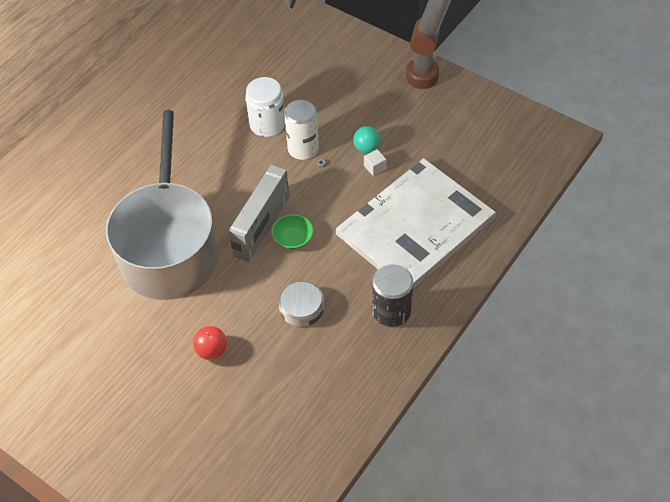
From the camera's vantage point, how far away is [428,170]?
2.018 meters

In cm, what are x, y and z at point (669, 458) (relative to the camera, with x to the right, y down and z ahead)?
(90.4, 56.0, 263.5)

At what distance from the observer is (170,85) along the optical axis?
7.224ft

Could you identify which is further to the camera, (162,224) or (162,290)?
(162,224)

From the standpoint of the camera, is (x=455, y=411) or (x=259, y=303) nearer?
(x=259, y=303)

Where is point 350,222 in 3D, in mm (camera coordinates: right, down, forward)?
(31, -58, 1948)

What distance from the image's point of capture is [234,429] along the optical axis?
1.727m

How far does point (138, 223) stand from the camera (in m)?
1.958

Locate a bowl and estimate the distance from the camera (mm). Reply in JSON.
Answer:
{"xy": [292, 231], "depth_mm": 1961}

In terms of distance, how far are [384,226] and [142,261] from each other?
1.589ft

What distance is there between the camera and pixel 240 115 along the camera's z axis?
2.147m

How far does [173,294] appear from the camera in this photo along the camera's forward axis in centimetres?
186.8

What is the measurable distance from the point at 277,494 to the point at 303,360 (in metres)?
0.260

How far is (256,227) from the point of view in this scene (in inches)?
74.65

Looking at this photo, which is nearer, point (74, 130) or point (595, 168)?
point (74, 130)

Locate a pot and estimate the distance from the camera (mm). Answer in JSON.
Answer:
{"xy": [163, 233], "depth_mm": 1966}

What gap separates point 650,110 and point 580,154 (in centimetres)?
142.4

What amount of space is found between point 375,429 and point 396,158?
620mm

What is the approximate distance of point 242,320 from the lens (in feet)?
6.075
